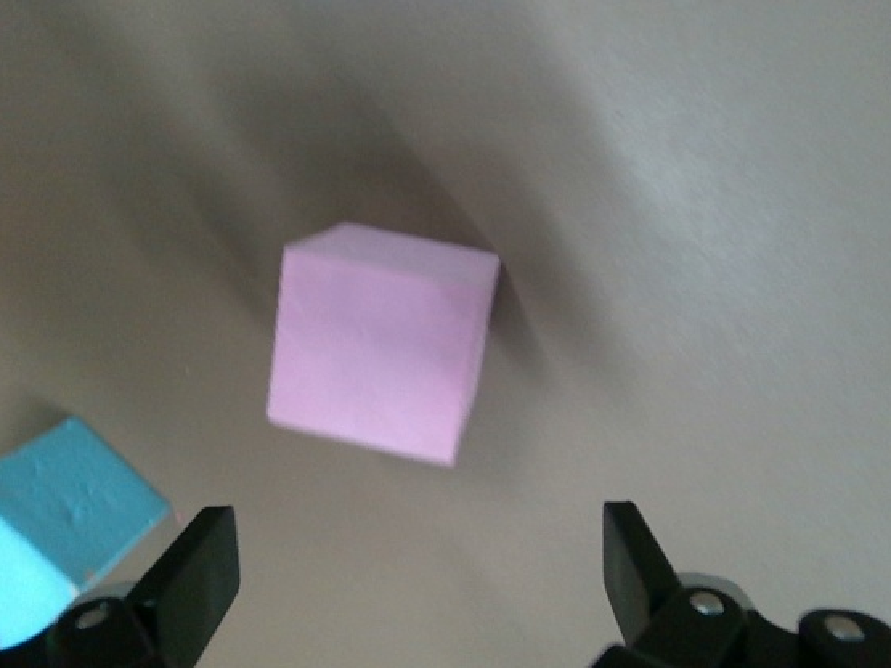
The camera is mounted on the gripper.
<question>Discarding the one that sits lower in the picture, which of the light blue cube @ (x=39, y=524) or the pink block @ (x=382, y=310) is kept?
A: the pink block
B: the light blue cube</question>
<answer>A</answer>
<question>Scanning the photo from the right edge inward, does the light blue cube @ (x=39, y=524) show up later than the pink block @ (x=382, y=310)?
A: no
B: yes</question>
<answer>B</answer>
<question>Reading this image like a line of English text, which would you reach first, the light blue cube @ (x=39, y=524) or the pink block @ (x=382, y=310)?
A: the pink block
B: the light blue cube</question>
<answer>B</answer>
